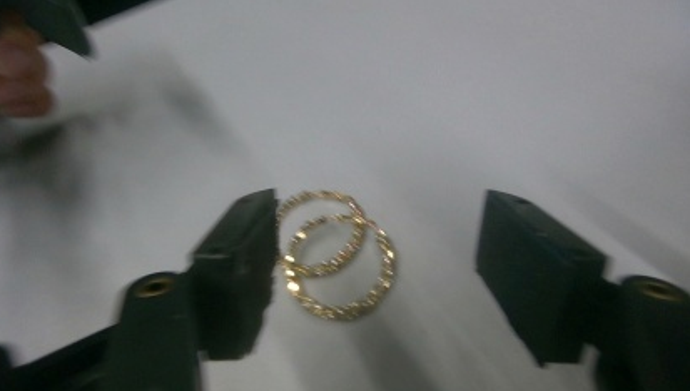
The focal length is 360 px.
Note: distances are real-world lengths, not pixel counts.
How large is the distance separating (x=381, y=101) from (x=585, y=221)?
11.5 cm

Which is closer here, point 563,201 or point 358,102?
point 563,201

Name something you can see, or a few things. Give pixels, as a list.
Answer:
- hoops [338, 253]

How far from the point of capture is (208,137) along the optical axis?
0.691 feet

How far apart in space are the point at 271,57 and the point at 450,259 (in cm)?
18.5

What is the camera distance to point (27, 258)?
0.588 ft

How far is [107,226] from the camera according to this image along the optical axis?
0.183m

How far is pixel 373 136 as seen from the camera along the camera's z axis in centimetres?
18.9

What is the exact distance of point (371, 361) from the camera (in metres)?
0.126

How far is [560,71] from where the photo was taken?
0.640ft

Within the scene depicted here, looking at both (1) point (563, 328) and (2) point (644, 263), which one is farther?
(2) point (644, 263)

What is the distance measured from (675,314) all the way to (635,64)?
7.13 inches

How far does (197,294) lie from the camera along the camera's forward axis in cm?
7.1

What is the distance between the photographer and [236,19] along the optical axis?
11.49 inches

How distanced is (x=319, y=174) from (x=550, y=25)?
169 millimetres

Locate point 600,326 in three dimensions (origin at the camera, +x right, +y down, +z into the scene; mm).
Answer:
(48, 25, 68)

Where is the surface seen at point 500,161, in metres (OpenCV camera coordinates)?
(0.071, -0.016, 0.167)
